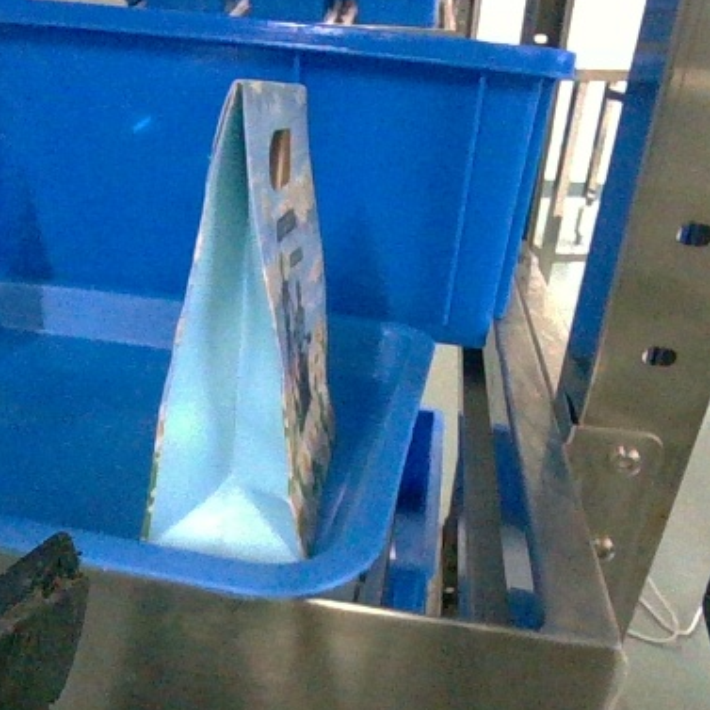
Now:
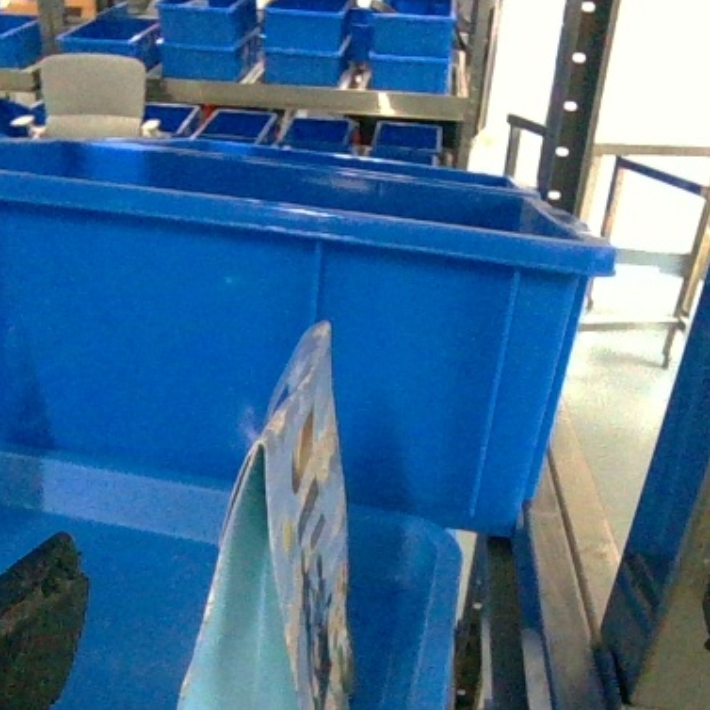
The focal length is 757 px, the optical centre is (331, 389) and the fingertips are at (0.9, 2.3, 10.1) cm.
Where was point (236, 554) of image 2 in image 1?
[221, 209]
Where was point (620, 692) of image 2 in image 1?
[572, 419]
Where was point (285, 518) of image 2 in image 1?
[264, 190]
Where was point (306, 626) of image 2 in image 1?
[286, 328]
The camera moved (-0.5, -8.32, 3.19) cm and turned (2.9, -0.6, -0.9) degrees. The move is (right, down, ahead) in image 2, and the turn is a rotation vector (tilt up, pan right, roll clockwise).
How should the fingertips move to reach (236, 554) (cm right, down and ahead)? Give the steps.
In image 1: (221, 209)
Lens distortion: small
Without the rotation = (221, 209) rotated by (-2.9, 0.6, 0.9) degrees = (233, 248)
Disparity in y = 248 - 554 = -306 px
Pixels from centre = 248 - 389 = -141 px
Depth = (focal length × move down - pixels from centre × move ahead) / disparity = (757 × (-8.32) - (-141) × 3.19) / (-306) = (-6298.24 - (-449.79)) / (-306) = -5848.45 / (-306) = 19.1 cm
Right of the camera = (x - centre x) × depth / focal length = (236 - 331) × 19.1 / 757 = -2.4 cm
Down from the camera = (y - centre y) × depth / focal length = (554 - 389) × 19.1 / 757 = 4.2 cm
From the fingertips = (right, down, depth) - fingertips = (-2.4, 4.2, 19.1) - (0.9, 2.3, 10.1) = (-3.3, 1.9, 9.0) cm
Between the fingers? no
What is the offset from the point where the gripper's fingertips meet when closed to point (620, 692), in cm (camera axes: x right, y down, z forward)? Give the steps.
In image 1: (572, 419)
Lens distortion: small
Without the rotation = (572, 419) rotated by (-2.9, 0.6, 0.9) degrees = (581, 462)
Disparity in y = 462 - 692 = -230 px
Pixels from centre = 462 - 389 = 73 px
Depth = (focal length × move down - pixels from centre × move ahead) / disparity = (757 × (-8.32) - 73 × 3.19) / (-230) = (-6298.24 - 232.87) / (-230) = -6531.11 / (-230) = 28.4 cm
Right of the camera = (x - centre x) × depth / focal length = (620 - 331) × 28.4 / 757 = 10.8 cm
Down from the camera = (y - centre y) × depth / focal length = (692 - 389) × 28.4 / 757 = 11.4 cm
From the fingertips = (right, down, depth) - fingertips = (10.8, 11.4, 28.4) - (0.9, 2.3, 10.1) = (9.9, 9.1, 18.3) cm
Between the fingers? no
